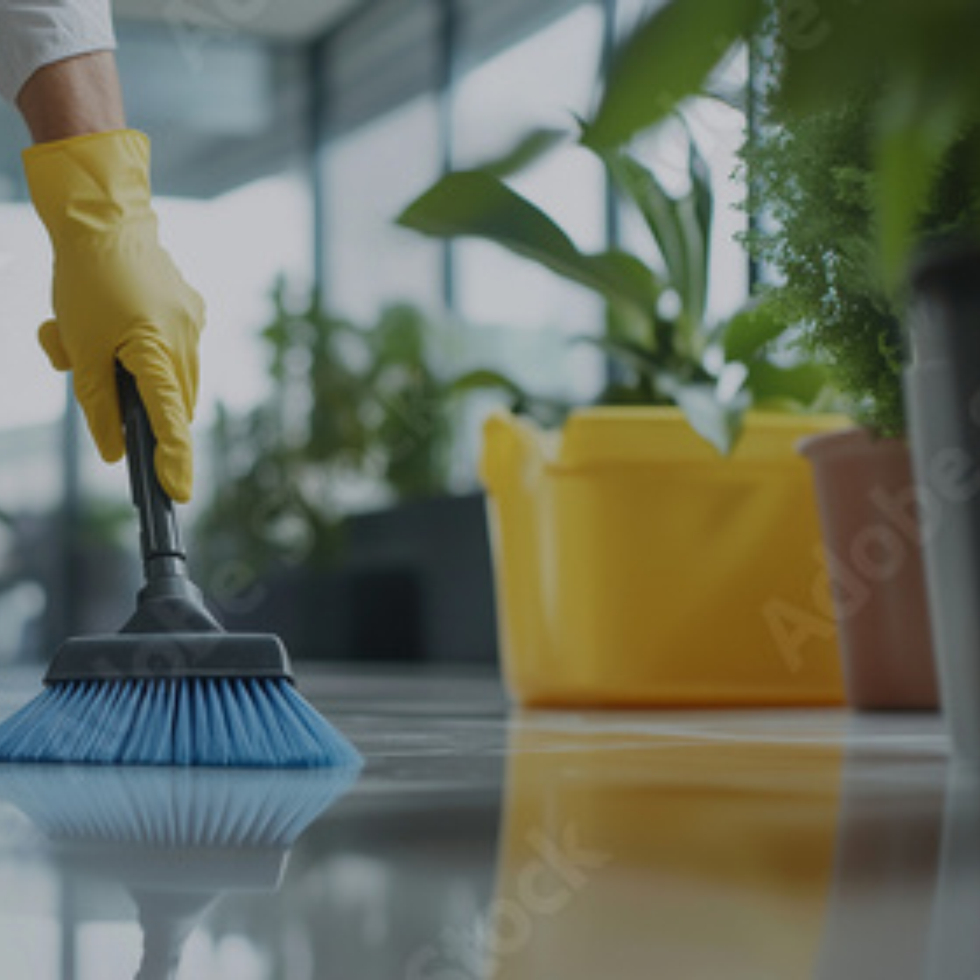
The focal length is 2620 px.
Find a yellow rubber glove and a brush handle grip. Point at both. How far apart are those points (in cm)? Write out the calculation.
Yellow rubber glove: at (117, 295), depth ≈ 172.4 cm
Brush handle grip: at (148, 481), depth ≈ 163.1 cm
Difference in the image plane ≈ 12.5 cm
Depth difference = 172.4 - 163.1 = 9.3 cm
Total distance = √(difference in the image plane² + depth difference²) = √(12.5² + 9.3²) = 15.6 cm
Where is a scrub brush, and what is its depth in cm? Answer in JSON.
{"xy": [166, 670], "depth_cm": 151.4}
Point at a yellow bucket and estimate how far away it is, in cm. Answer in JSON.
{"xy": [659, 561], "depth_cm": 250.7}
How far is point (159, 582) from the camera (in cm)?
156.9
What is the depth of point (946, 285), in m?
1.174
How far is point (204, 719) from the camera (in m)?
1.497
